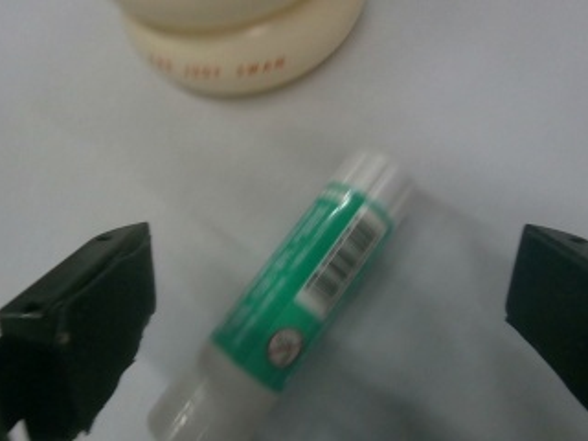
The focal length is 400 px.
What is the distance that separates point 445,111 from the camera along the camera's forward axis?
0.147 m

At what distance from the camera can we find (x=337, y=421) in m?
0.113

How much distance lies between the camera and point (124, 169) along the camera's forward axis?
0.157 m

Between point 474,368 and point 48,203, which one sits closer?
point 474,368

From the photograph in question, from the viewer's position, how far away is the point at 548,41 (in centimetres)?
15.2

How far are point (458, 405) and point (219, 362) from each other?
0.066 meters

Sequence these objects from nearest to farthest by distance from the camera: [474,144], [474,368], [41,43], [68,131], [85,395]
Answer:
[85,395] → [474,368] → [474,144] → [68,131] → [41,43]

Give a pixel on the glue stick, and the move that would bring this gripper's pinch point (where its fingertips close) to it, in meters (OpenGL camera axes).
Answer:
(315, 276), offset (-0.002, -0.009, 0.005)

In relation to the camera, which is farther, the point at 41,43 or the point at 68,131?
the point at 41,43

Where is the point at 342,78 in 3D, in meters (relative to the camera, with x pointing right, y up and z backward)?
(0.019, 0.057, -0.159)

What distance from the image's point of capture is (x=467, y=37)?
158 millimetres

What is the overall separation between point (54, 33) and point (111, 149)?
8.5 cm

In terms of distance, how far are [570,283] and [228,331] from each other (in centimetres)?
7.7

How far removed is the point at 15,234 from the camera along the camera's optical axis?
6.03 inches

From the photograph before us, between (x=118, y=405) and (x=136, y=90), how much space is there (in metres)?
0.125

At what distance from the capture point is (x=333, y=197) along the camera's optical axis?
0.381ft

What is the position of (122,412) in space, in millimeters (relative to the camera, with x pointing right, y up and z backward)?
(-53, -59, -122)

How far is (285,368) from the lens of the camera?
0.346 ft
